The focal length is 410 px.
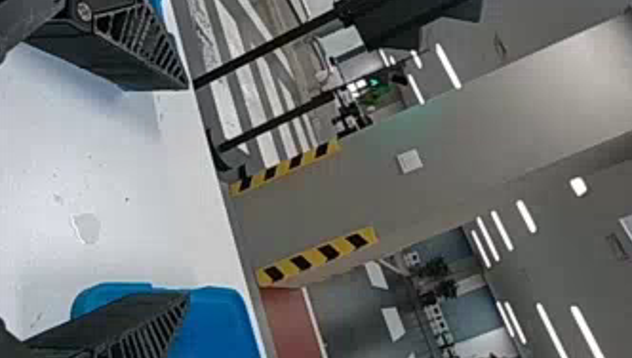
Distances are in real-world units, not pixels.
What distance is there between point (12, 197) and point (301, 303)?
306.8 centimetres

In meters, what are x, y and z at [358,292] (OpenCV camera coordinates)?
(0.577, 1.512, 5.457)

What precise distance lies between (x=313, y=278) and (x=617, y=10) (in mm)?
2620

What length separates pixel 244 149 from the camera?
3438mm

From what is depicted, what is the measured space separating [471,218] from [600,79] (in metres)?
1.162

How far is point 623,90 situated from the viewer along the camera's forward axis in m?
2.238

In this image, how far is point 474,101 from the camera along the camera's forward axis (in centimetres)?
249.0

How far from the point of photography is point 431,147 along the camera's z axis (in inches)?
97.84

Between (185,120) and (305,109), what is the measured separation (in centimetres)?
211.7

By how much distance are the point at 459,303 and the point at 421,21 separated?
9654mm

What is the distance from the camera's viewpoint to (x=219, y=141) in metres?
2.978

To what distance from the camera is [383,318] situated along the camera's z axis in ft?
21.169

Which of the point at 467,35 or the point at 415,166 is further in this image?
the point at 467,35

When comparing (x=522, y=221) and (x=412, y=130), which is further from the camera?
(x=522, y=221)

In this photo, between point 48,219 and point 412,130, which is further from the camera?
point 412,130

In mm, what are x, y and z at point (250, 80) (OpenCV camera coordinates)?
(-711, -1072, 4583)

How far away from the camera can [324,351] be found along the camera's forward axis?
10.739 ft

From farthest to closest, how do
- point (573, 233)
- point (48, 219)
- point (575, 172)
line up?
point (573, 233) > point (575, 172) > point (48, 219)

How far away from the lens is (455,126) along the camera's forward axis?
2479 mm

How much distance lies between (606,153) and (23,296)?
9.466ft

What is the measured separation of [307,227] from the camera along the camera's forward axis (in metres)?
2.572

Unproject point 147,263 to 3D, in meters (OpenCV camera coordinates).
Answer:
(-0.191, 0.097, 0.476)

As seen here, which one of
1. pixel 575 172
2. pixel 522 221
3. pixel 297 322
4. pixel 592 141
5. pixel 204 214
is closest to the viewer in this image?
pixel 204 214
